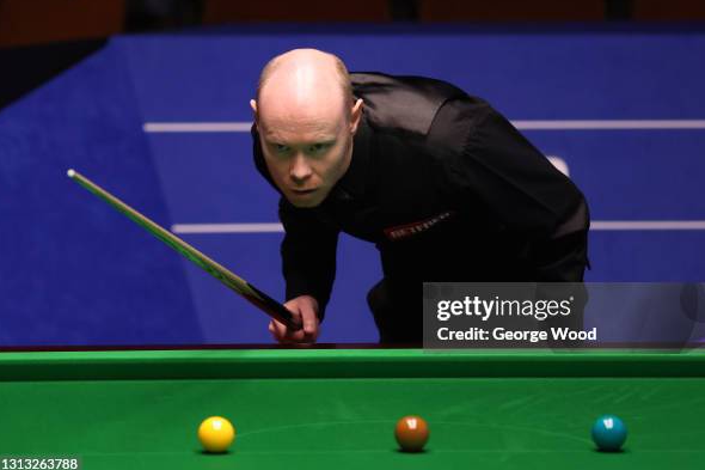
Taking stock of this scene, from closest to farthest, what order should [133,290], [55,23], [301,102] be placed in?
1. [301,102]
2. [133,290]
3. [55,23]

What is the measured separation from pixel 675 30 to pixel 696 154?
0.57m

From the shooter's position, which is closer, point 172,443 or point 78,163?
point 172,443

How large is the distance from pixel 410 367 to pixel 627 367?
368 mm

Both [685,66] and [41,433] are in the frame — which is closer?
[41,433]

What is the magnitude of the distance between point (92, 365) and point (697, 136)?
573cm

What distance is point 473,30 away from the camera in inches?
422

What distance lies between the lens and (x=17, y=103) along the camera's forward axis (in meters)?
10.5

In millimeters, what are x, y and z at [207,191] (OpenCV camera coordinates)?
(-501, -148, 10173)

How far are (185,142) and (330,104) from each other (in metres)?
4.81

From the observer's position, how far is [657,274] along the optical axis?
10115 millimetres

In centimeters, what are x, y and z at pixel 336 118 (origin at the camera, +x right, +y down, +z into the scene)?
(-3, -22, 552)

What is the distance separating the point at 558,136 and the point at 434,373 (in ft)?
17.9

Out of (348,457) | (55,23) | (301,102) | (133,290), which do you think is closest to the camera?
(348,457)

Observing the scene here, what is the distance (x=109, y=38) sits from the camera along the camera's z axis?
10432 mm

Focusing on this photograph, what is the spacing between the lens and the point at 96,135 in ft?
33.9

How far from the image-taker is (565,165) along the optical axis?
1019 cm

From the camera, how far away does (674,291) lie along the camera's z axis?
6171 millimetres

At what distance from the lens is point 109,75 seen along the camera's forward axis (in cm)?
1041

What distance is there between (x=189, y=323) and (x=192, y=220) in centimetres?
40

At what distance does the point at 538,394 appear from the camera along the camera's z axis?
4777mm

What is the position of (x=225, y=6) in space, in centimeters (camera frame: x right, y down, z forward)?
(-53, -95, 1226)
